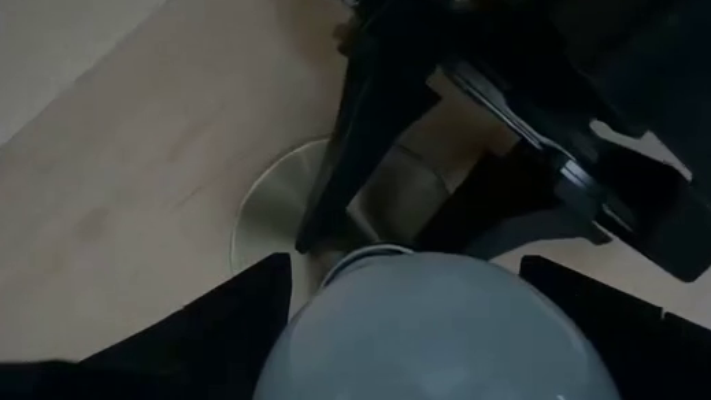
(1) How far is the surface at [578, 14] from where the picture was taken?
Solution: Roughly 0.111 metres from the viewpoint.
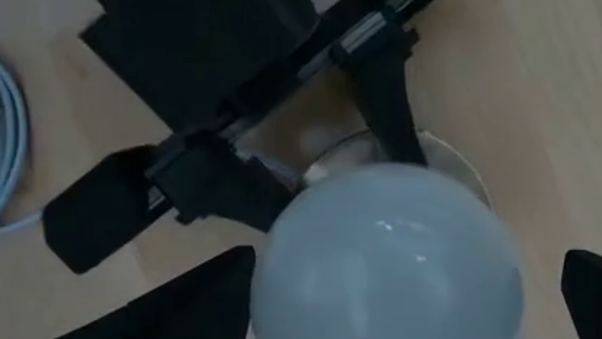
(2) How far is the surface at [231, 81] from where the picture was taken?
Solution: Roughly 0.126 metres from the viewpoint.
